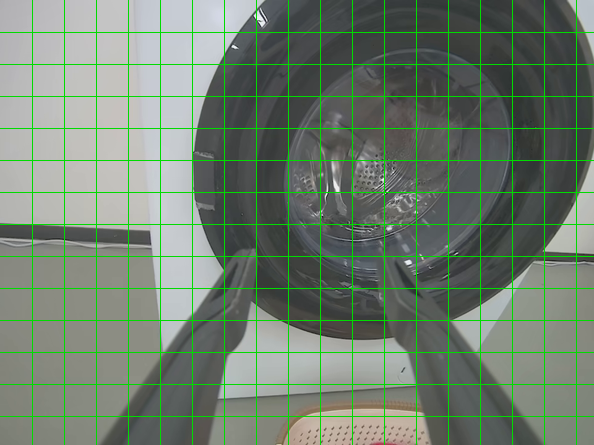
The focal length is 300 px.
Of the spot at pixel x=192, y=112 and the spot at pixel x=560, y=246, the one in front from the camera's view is the spot at pixel x=192, y=112.
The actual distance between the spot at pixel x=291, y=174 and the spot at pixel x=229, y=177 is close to 7.6 centimetres.
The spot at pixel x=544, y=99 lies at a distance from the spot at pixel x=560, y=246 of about 103.1 centimetres.
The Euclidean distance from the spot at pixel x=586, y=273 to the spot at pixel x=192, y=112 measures 140.4 centimetres.
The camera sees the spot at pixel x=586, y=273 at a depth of 100.7 centimetres.
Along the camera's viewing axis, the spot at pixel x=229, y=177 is 31.7 centimetres out.
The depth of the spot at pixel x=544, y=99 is 31.4 centimetres.
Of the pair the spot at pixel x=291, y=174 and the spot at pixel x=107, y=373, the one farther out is the spot at pixel x=107, y=373.
